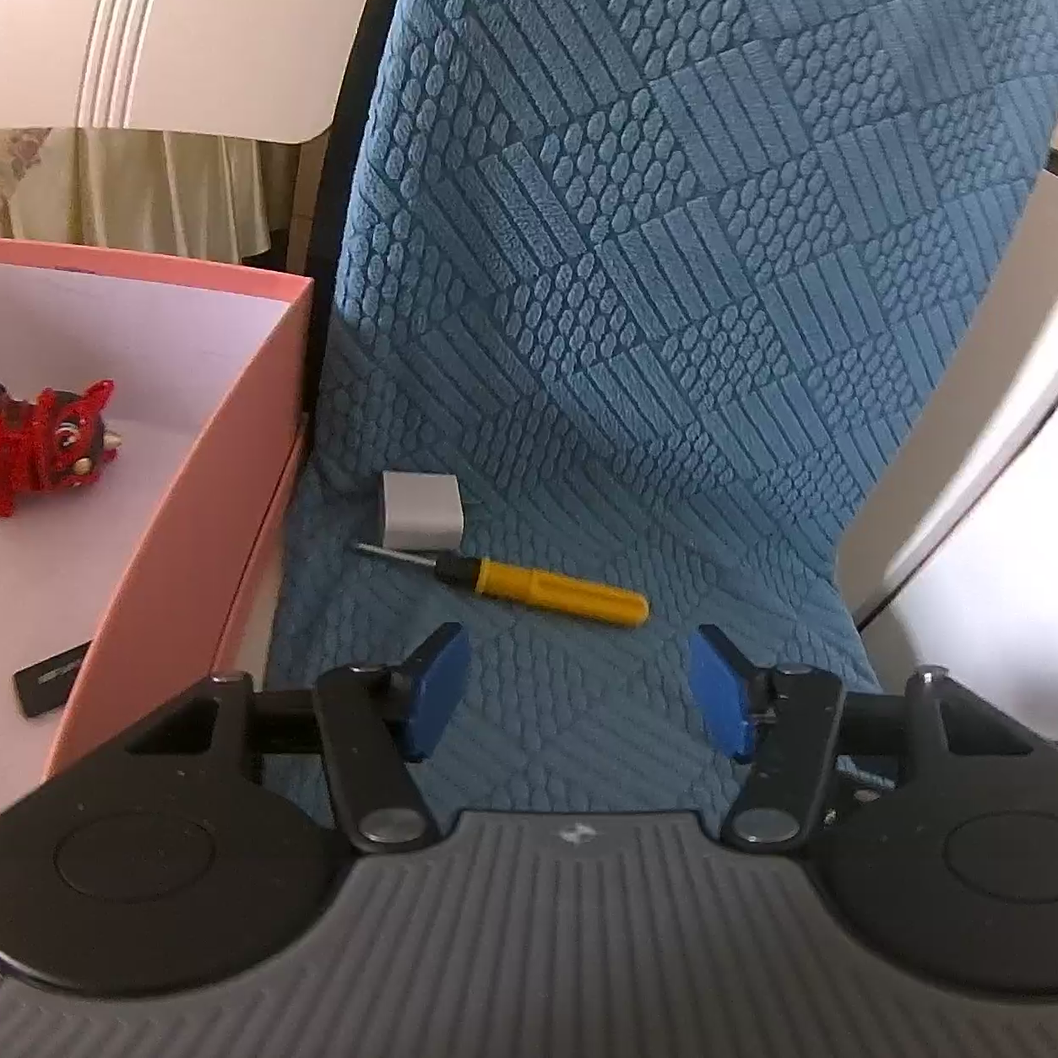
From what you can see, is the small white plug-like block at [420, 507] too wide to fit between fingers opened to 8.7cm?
no
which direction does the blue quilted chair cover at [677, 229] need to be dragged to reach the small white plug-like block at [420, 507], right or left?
left
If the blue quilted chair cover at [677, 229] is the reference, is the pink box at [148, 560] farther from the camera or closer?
closer
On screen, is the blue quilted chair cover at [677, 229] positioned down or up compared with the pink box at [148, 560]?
up
